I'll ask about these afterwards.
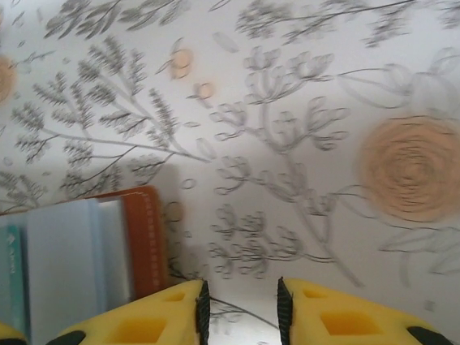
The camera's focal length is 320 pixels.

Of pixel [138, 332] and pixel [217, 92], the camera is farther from pixel [217, 92].
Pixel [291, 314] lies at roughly 7.5 cm from the camera.
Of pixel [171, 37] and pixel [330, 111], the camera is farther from pixel [171, 37].
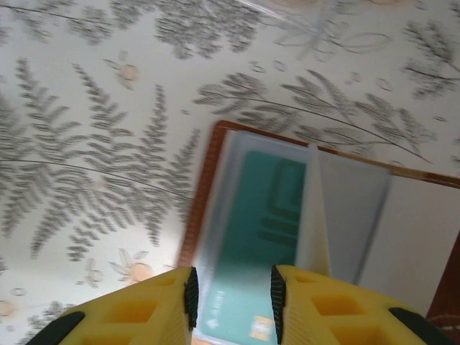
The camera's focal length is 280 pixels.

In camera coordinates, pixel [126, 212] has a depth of 14.1 cm.
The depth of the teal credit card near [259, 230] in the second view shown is 12.4 cm.
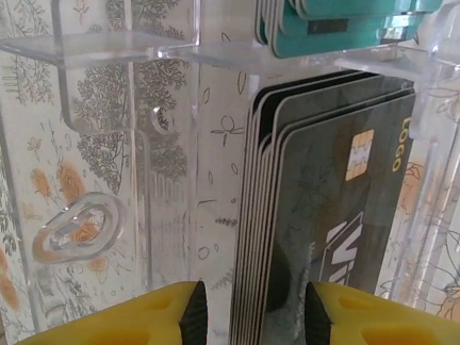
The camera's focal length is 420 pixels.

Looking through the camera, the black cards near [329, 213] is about 9.2 cm away.
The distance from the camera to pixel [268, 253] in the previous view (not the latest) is 12.3 cm.
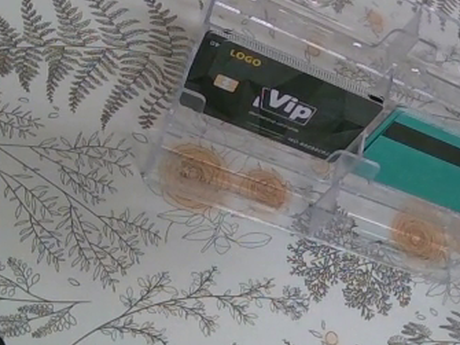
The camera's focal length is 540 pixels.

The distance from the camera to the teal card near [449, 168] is 28.5 cm.
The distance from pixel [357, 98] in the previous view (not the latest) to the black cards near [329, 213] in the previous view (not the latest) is 2.6 cm.
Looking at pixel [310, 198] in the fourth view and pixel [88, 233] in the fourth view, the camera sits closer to pixel [88, 233] in the fourth view.
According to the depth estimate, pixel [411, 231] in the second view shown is 12.4 cm from the camera.
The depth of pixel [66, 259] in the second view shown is 14.5 cm.
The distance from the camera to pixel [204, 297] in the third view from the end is 12.9 cm.
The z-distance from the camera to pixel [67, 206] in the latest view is 27.2 cm.
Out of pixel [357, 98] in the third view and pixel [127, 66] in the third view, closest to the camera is pixel [357, 98] in the third view.
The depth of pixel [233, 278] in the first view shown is 12.9 cm.
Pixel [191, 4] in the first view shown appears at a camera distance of 14.7 cm.
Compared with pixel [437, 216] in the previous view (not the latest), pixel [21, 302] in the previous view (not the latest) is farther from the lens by 25.8 cm.
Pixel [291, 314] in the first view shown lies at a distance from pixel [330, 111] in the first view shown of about 7.8 cm.
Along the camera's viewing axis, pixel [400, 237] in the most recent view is 32.6 cm out.
